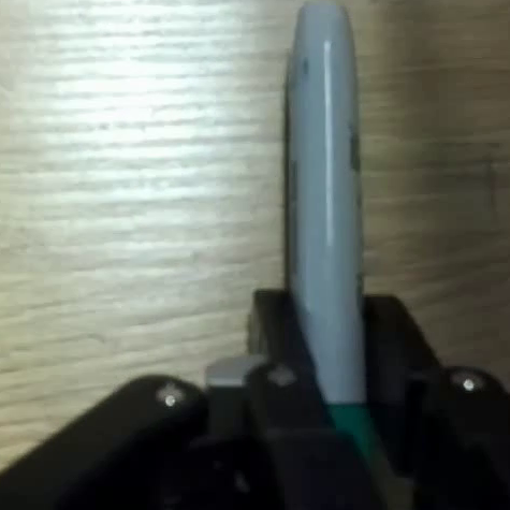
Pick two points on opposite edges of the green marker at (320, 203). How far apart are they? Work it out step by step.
Actual size ≈ 1.5 cm
Opposite edges: (286, 204), (360, 202)
Size in the image = √((360 − 286)² + (204 − 202)²) = 74 px
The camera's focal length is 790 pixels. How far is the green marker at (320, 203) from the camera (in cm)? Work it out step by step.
Depth = focal length × actual size ÷ size in the image = 790 × 1.5 ÷ 74 = 16.0 cm
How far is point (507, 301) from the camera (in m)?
0.18
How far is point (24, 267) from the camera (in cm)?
17.4
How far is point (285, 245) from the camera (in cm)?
17.7
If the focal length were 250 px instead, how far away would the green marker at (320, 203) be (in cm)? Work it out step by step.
Depth = focal length × actual size ÷ size in the image = 250 × 1.5 ÷ 74 = 5.1 cm
